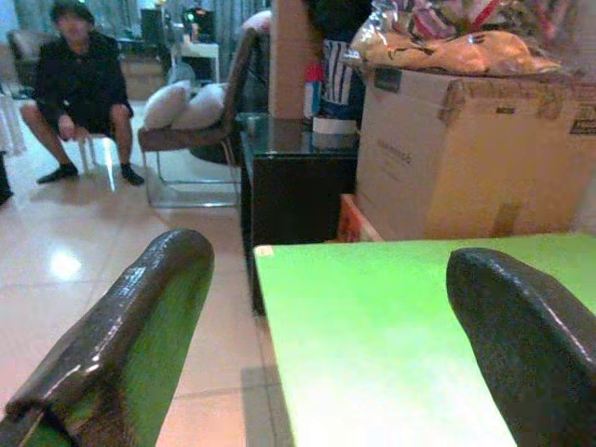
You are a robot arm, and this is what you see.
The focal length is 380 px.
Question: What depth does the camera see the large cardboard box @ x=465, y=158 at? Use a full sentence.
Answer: The camera is separated from the large cardboard box @ x=465, y=158 by 598 millimeters.

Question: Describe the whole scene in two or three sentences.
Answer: Two dark gripper fingers reach over a bright green surface in an indoor room with a shiny tiled floor. A big cardboard box with plastic-wrapped items on top stands behind the surface, beside a dark cabinet. In the background, a person in dark clothes sits near a chair with pale cushions on it.

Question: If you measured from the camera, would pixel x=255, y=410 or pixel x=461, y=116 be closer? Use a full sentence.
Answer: Of pixel x=255, y=410 and pixel x=461, y=116, the camera is closer to pixel x=461, y=116.

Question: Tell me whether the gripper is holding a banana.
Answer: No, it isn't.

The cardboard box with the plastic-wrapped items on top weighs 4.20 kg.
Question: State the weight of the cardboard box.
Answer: 4.20 kg

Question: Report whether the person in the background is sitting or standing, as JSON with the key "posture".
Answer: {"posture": "sitting"}

